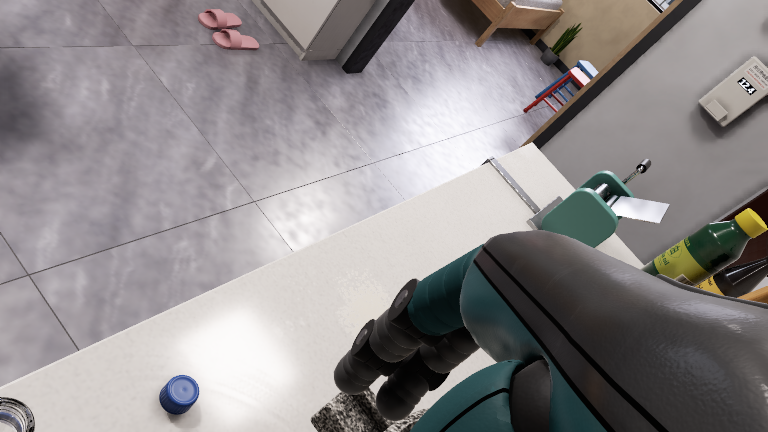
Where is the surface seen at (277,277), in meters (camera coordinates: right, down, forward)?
(-0.128, 0.074, 0.697)

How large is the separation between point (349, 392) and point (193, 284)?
5.363 feet

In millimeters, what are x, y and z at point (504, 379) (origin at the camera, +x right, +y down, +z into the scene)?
(19, 25, 89)

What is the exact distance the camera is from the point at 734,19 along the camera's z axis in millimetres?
2176

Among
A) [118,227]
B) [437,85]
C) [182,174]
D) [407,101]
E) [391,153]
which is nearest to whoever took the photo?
[118,227]

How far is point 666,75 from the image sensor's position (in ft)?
7.69

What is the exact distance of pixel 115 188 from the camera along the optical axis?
69.99 inches

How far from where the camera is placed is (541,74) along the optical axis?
5503 mm

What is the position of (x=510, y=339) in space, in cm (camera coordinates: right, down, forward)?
(2.2, 2.2, 10.3)

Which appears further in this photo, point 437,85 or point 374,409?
point 437,85

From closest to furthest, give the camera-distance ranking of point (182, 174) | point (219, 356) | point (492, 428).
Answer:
point (492, 428)
point (219, 356)
point (182, 174)

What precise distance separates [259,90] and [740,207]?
201.6 centimetres

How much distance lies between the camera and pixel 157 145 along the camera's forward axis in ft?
6.54

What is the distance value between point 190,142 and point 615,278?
7.069ft

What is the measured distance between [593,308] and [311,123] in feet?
8.60

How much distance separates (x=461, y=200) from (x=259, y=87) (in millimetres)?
1733

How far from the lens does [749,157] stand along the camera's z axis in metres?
2.26

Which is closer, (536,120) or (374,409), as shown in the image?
(374,409)

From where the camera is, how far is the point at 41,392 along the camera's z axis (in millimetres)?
470

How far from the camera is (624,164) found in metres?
2.52

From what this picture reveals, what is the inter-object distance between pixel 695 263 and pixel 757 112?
4.314 ft

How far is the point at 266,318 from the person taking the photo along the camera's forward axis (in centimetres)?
64.9

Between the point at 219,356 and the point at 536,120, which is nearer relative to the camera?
the point at 219,356
